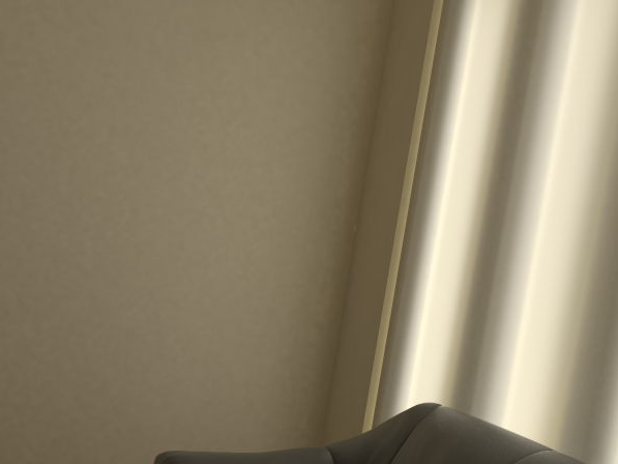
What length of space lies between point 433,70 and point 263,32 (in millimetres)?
712

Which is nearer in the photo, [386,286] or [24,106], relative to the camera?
[24,106]

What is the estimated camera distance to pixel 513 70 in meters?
3.08

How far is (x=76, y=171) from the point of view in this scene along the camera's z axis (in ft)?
11.5

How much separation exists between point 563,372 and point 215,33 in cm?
192

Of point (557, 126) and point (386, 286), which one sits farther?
point (386, 286)

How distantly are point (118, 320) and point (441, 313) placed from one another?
1.29 meters

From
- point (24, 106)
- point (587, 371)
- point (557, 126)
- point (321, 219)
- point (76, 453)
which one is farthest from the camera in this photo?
point (321, 219)

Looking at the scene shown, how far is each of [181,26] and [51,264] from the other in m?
1.06

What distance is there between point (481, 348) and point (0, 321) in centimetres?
179

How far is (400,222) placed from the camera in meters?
3.71

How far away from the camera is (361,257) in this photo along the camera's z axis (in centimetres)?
394

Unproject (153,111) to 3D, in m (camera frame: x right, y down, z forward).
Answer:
(-0.61, -0.47, 3.61)

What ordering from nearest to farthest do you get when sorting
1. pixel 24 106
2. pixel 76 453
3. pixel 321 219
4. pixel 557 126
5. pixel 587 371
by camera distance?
pixel 587 371
pixel 557 126
pixel 24 106
pixel 76 453
pixel 321 219

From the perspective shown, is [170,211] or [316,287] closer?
[170,211]

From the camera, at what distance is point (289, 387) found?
3985 mm

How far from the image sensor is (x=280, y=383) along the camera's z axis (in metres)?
3.96

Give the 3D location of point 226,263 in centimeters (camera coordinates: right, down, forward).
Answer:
(-34, 13, 380)

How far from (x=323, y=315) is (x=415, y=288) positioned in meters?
0.65

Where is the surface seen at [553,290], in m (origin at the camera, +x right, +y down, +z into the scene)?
(0.73, 0.18, 2.76)

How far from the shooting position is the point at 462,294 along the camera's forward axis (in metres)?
3.19

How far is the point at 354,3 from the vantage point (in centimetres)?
390

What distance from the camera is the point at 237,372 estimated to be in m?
3.88
